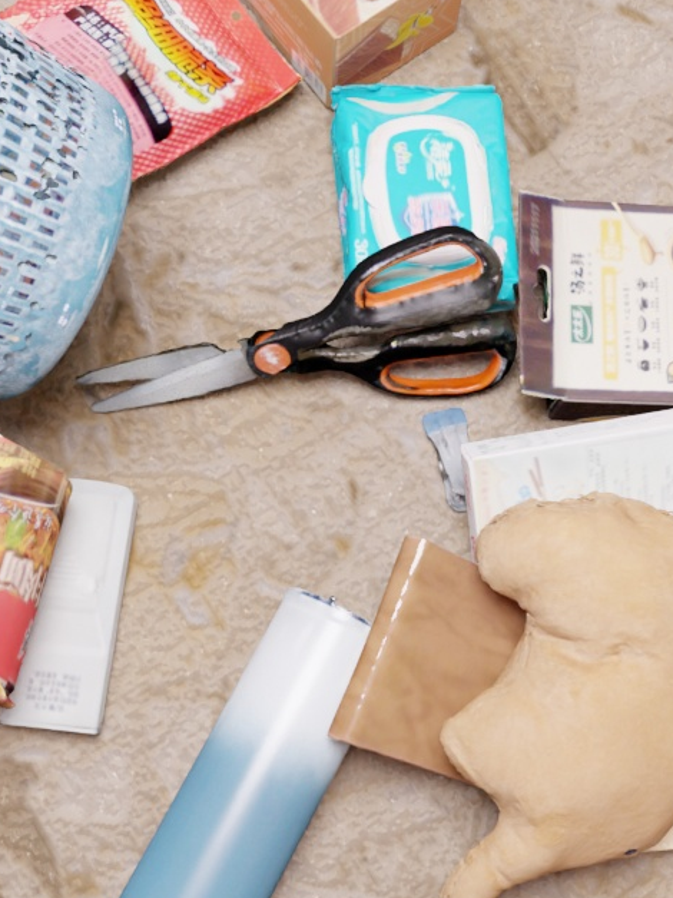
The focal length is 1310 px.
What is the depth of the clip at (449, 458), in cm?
69.6
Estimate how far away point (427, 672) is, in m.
0.62
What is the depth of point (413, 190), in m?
0.69
